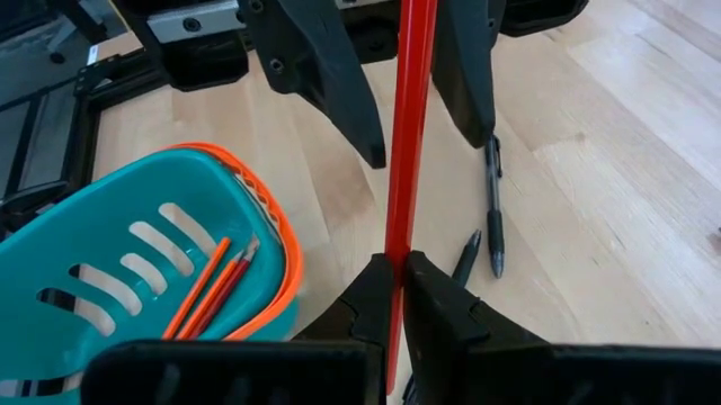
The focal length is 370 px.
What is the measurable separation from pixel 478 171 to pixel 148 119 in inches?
15.64

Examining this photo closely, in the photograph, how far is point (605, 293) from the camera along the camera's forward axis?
0.247 metres

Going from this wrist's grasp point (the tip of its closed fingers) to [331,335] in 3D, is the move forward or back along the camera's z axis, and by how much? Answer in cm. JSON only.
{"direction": "back", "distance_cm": 5.1}

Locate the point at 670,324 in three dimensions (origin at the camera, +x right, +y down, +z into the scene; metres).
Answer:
(0.196, 0.076, 0.231)

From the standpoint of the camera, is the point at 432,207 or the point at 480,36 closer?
the point at 480,36

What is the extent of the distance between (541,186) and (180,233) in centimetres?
30.3

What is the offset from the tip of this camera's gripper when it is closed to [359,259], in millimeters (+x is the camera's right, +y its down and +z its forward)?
(-13, 24, 186)

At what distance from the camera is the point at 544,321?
0.246 m

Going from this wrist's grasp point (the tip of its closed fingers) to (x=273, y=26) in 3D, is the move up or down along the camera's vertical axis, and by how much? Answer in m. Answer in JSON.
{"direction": "up", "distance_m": 0.082}

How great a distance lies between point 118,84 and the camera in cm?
46.8

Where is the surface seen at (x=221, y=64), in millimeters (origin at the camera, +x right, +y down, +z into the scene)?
(-63, -62, 160)

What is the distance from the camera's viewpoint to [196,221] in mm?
303

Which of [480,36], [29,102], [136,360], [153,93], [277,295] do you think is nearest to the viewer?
[136,360]

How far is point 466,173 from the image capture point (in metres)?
0.317

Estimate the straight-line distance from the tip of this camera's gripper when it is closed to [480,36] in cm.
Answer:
7.8

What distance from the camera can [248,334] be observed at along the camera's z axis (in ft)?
0.614

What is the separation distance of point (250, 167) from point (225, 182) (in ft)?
0.439

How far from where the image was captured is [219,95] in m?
0.445

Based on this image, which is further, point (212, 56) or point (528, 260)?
point (528, 260)

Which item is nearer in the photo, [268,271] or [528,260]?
[268,271]

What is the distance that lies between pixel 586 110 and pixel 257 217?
0.301m

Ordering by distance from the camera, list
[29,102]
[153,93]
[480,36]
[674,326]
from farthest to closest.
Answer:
[29,102] → [153,93] → [674,326] → [480,36]

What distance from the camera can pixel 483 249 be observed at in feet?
0.920

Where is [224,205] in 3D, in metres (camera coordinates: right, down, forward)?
(-0.113, -0.001, 0.296)

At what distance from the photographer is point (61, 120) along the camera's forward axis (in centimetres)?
192.7

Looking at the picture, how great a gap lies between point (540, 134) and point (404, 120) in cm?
28.4

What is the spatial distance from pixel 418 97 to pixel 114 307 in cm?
33.3
